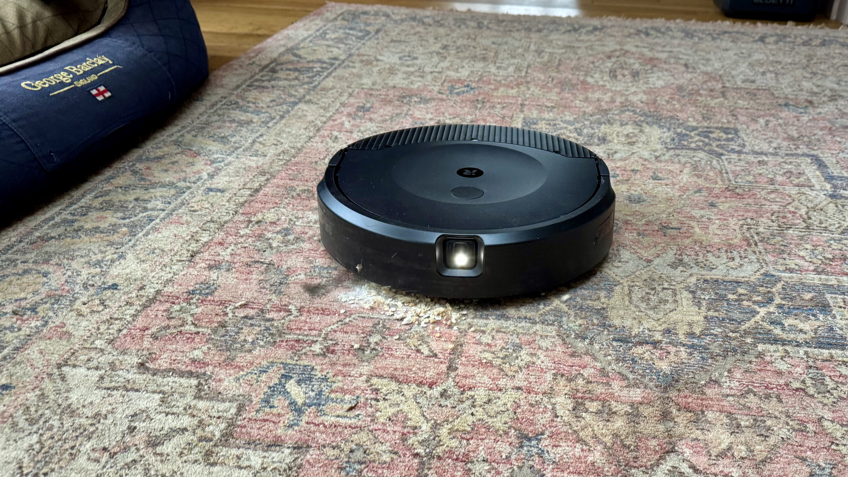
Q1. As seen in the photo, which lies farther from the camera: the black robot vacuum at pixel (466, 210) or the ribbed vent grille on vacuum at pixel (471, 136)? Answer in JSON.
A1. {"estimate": "ribbed vent grille on vacuum"}

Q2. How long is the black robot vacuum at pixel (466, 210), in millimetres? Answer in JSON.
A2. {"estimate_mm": 329}

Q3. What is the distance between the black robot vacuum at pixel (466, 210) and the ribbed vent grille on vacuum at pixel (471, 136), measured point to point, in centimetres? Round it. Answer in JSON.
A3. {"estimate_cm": 20}

